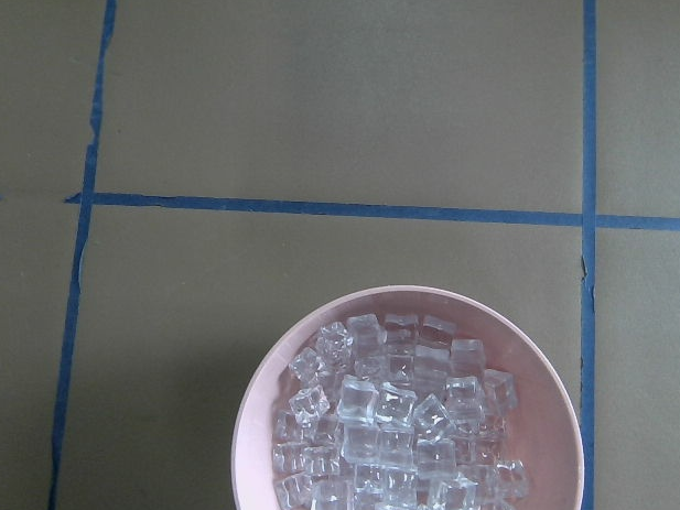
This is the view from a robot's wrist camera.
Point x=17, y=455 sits 40.2 centimeters from the camera.
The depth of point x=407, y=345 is 34.9 centimeters.
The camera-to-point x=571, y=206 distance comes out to 40.1 centimeters.
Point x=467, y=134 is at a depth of 41.2 centimeters.
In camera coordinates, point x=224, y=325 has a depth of 40.5 centimeters.
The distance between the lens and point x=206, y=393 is 40.0 centimeters.
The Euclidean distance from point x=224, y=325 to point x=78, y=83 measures 24.2 centimeters.
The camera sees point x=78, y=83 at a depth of 43.4 centimeters.
